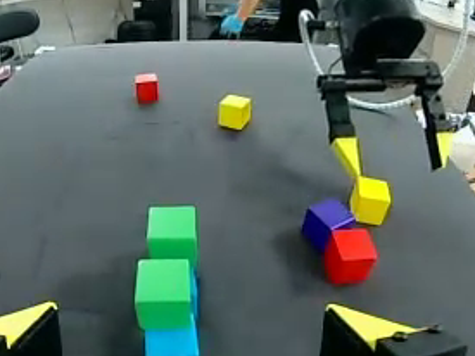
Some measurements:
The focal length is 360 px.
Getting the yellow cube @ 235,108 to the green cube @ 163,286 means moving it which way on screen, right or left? left
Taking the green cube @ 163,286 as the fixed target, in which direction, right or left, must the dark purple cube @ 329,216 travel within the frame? left
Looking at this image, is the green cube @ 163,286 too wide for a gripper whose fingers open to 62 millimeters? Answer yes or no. no
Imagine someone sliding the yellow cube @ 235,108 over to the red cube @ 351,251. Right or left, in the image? right
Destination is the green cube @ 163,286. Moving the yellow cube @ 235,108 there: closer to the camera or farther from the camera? closer
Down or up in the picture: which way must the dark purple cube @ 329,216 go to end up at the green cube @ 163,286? down
